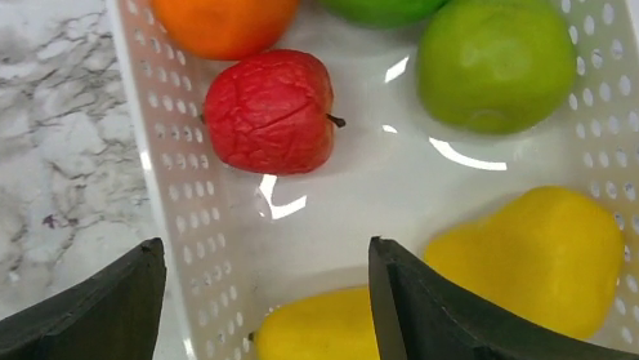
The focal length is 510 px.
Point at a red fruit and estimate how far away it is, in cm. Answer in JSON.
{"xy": [268, 121], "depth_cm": 23.3}
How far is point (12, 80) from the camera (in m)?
0.32
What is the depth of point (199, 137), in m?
0.28
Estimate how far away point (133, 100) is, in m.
0.22
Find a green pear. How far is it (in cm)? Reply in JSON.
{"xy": [497, 57], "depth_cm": 21.2}
